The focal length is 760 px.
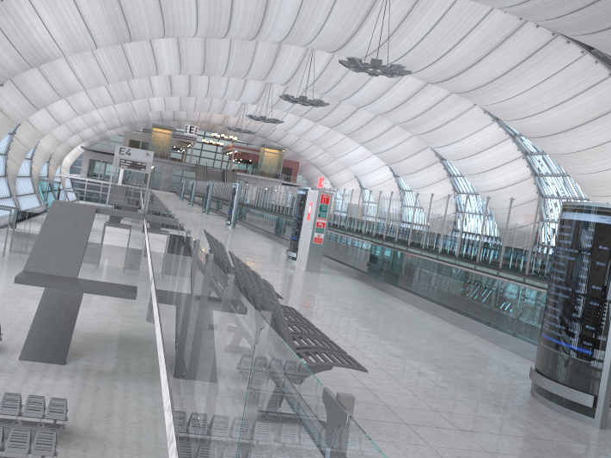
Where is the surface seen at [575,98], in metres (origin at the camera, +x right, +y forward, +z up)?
(16.89, 47.62, 8.18)

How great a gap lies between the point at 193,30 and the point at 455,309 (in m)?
38.3

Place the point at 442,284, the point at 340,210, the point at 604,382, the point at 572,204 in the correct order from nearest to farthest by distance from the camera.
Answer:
1. the point at 604,382
2. the point at 572,204
3. the point at 442,284
4. the point at 340,210

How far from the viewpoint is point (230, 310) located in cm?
312

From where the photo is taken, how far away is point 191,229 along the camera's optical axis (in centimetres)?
2601

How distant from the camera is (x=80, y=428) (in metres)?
19.1

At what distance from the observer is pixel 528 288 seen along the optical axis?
1005 centimetres

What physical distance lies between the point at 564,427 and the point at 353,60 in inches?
1373

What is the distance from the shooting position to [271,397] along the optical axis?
212 cm

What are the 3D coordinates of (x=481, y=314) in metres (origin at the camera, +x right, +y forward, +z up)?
(2.58, 11.23, -1.25)

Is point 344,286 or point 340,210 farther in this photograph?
point 340,210

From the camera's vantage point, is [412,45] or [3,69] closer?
[3,69]

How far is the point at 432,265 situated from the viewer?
1329 centimetres

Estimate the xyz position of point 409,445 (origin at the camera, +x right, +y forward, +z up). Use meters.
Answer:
(0.68, 5.03, -1.41)

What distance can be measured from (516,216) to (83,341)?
19.8m

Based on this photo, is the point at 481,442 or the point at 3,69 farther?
the point at 3,69

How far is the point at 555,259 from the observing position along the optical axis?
726 cm

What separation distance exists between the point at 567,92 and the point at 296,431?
4927 centimetres

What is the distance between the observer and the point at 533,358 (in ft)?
31.2

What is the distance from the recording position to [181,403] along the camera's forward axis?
4430 millimetres

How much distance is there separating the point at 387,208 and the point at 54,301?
14205 mm

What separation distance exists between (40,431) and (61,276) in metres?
9.06

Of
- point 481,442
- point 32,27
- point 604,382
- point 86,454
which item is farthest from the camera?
point 32,27
